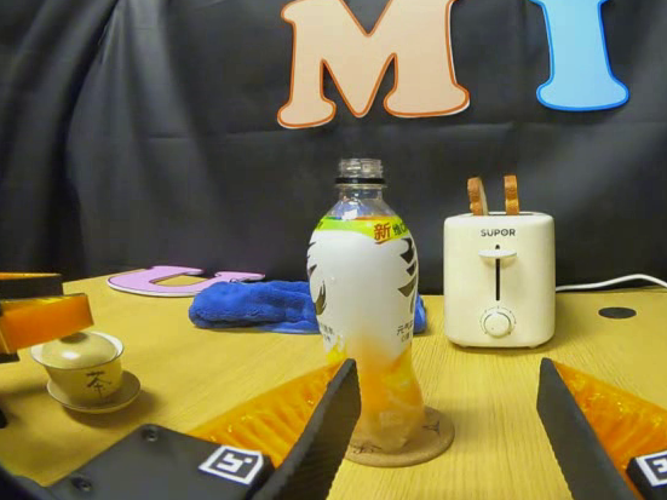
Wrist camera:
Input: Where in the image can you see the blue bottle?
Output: blue bottle not found
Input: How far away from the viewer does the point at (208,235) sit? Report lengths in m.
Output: 0.808 metres
